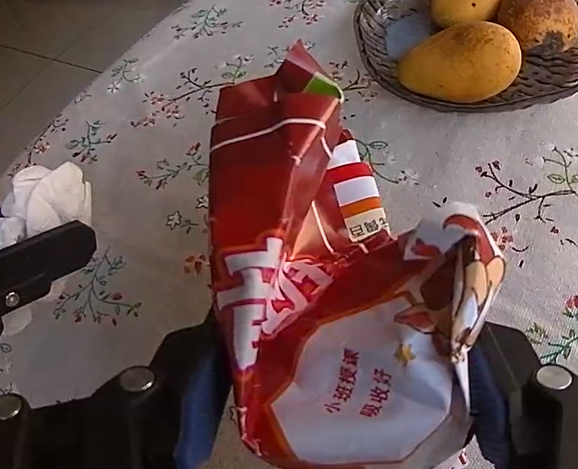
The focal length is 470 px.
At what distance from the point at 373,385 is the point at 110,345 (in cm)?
14.3

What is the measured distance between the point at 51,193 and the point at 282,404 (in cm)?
10.4

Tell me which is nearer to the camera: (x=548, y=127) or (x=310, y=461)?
(x=310, y=461)

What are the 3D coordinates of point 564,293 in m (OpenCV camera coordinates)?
(0.102, 0.025, 0.151)

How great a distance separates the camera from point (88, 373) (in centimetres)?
18.4

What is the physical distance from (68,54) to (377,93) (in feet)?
4.85

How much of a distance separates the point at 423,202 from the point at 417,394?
4.83 inches

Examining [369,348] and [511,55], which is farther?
[511,55]

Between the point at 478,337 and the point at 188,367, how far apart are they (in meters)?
0.06

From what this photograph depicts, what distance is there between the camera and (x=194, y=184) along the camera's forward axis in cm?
23.0

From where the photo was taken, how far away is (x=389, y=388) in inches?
3.29

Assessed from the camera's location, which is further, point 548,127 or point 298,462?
point 548,127

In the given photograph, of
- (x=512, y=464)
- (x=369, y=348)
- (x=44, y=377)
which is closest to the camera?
(x=512, y=464)

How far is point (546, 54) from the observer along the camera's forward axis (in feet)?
0.67

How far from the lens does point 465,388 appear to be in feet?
0.26

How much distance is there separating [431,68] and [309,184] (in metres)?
0.14

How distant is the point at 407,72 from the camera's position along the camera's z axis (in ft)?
0.71

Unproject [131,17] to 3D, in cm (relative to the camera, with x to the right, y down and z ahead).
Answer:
(-55.0, -70.5, 137.3)

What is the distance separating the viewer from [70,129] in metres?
0.29

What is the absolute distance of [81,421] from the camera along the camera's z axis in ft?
0.25

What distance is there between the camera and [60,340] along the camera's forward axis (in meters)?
0.20

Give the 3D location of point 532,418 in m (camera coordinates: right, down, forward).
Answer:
(0.042, 0.034, 0.070)

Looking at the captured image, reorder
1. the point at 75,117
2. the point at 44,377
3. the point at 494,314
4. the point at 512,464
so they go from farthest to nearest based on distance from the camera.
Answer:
the point at 75,117 → the point at 44,377 → the point at 494,314 → the point at 512,464
